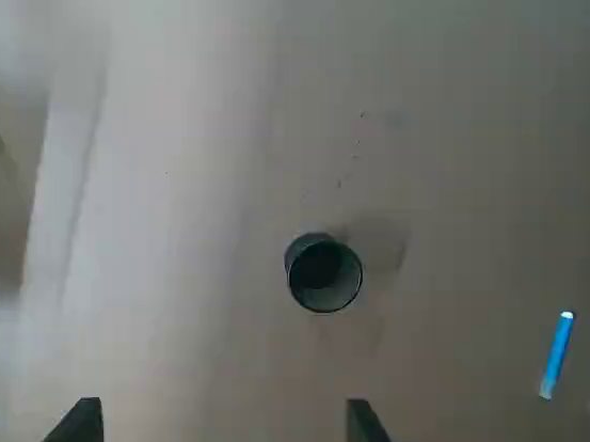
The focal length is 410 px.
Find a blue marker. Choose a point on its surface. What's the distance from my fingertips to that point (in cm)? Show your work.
Where the fingertips would meet: pixel (227, 402), depth ≈ 15.6 cm
Blue marker: pixel (562, 333), depth ≈ 60.4 cm
Ahead = object depth − fingertip depth = 60.4 − 15.6 = 44.8 cm
Right of the fingertips ≈ 47.0 cm
Down from the fingertips ≈ 5.7 cm
Total distance = √(ahead² + right² + down²) = √(44.8² + 47.0² + 5.7²) = 65.2 cm
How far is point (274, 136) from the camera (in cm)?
55.9
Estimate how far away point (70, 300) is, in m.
0.605
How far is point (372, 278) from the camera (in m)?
0.593
